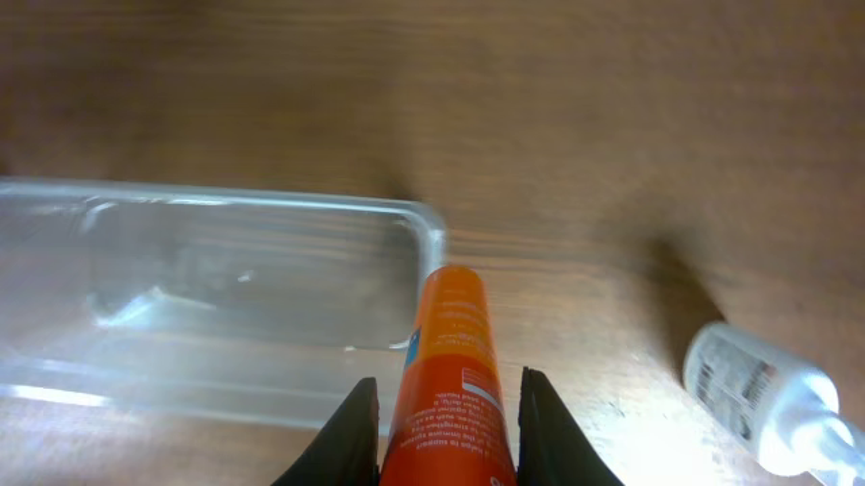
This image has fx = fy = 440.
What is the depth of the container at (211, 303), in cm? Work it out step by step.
Physical size ≈ 19.2 cm
Edges: (207, 415), (224, 189)
Apparent size = sqrt((224 - 207)^2 + (415 - 189)^2) = 227 px
Distance = focal length * physical size / apparent size = 440 * 19.2 / 227 = 37.2 cm
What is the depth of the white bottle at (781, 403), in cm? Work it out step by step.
Physical size ≈ 5.9 cm
Edges: (742, 443), (816, 369)
Apparent size = sqrt((816 - 742)^2 + (443 - 369)^2) = 105 px
Distance = focal length * physical size / apparent size = 440 * 5.9 / 105 = 24.7 cm
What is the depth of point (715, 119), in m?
0.308
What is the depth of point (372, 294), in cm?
34.5
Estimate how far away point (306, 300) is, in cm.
35.0
